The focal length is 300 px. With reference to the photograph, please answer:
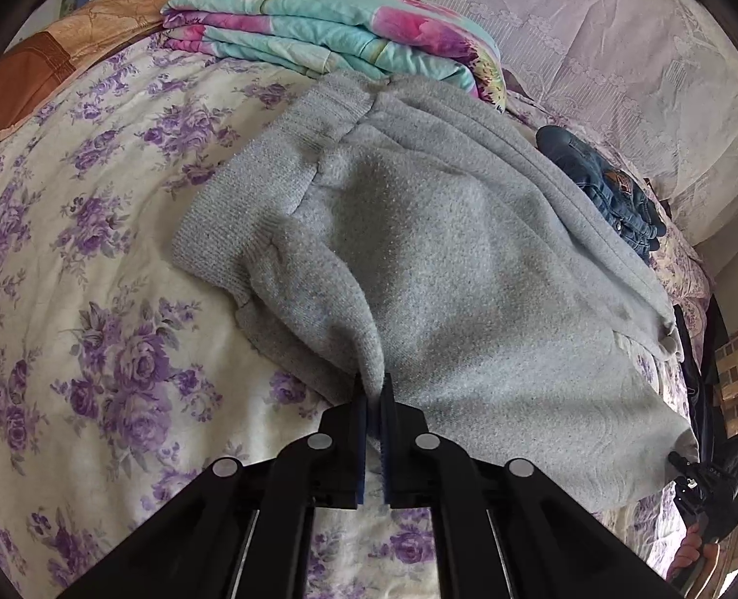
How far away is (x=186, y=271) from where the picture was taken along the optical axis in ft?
0.39

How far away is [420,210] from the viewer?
13.9cm

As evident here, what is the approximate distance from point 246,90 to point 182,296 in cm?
19.9

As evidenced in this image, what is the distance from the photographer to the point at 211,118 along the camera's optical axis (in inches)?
6.62

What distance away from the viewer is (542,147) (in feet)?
1.20

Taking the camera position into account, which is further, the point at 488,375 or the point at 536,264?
the point at 536,264

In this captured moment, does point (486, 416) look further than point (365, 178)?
No

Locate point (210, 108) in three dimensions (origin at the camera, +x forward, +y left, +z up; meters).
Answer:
(0.172, 0.121, 0.147)

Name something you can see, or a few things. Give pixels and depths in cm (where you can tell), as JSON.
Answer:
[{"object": "ribbed cuffs", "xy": [237, 217], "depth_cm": 11.6}, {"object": "purple-flowered cover", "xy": [80, 281]}, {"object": "orange pillow", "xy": [26, 76]}, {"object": "folded floral quilt", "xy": [324, 32]}, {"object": "lace-covered wall", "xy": [617, 62]}]

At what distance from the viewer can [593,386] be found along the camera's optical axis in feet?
0.53

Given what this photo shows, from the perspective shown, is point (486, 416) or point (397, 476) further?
point (486, 416)

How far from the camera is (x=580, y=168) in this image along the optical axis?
0.910 feet

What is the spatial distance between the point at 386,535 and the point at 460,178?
7.35 inches

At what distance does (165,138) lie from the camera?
14.6cm

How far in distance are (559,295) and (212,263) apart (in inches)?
7.73

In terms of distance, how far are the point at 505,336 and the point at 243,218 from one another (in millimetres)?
133

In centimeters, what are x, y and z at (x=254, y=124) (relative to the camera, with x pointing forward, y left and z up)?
(18.1, 8.3, 12.8)

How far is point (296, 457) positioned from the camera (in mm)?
67
